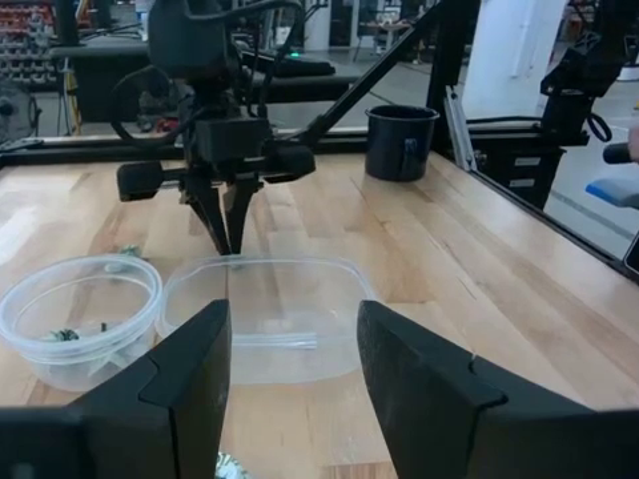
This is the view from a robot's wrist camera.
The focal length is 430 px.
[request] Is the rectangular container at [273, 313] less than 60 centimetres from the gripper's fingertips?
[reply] Yes.
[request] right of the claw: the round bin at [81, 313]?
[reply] No.
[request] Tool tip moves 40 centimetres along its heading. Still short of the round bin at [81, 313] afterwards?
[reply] No.
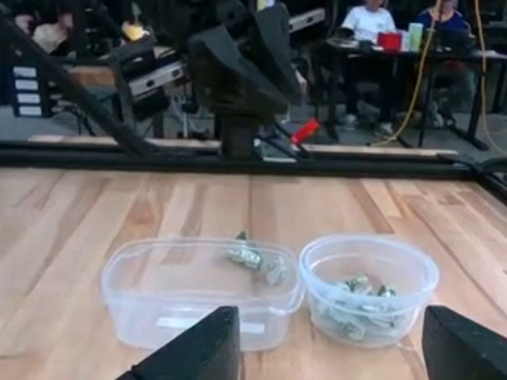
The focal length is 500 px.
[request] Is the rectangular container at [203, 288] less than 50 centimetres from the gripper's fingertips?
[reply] Yes.
